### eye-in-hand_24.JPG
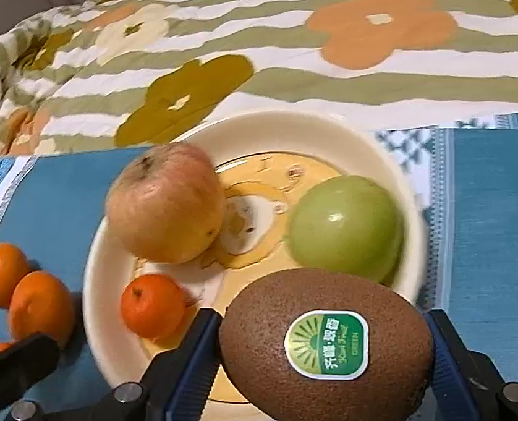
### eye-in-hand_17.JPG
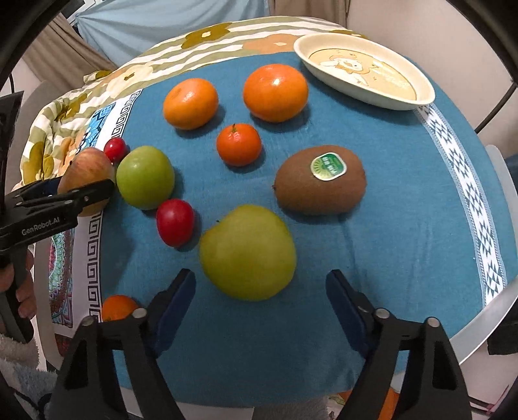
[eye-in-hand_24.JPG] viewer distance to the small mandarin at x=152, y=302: 195 mm
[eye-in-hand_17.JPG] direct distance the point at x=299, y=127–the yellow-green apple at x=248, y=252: 138 mm
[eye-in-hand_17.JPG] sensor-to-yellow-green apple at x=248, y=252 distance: 95 mm
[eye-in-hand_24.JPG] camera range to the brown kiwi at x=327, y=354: 85 mm
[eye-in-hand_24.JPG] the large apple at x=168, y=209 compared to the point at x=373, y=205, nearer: the point at x=373, y=205
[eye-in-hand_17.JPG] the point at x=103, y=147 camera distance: 208 mm
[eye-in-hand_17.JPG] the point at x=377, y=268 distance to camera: 125 mm
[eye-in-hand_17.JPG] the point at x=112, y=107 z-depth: 247 mm
